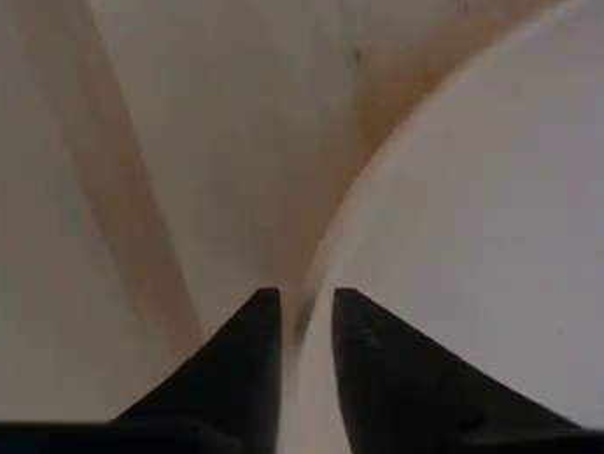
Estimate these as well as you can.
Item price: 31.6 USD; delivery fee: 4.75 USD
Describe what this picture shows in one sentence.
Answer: A dim, blurry close-up shows two dark gripper fingers at the curved edge of a pale, round, plate-like object on a light surface with brown streaks.
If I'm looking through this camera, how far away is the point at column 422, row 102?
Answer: Around 13.7cm.
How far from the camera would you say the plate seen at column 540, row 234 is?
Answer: 14.8cm.
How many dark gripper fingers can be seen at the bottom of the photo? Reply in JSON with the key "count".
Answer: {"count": 2}
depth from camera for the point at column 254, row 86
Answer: The point at column 254, row 86 sits about 13.2cm away.
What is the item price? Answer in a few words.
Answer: 31.6 USD
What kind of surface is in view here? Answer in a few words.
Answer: A pale, wood-look surface with brown streaks
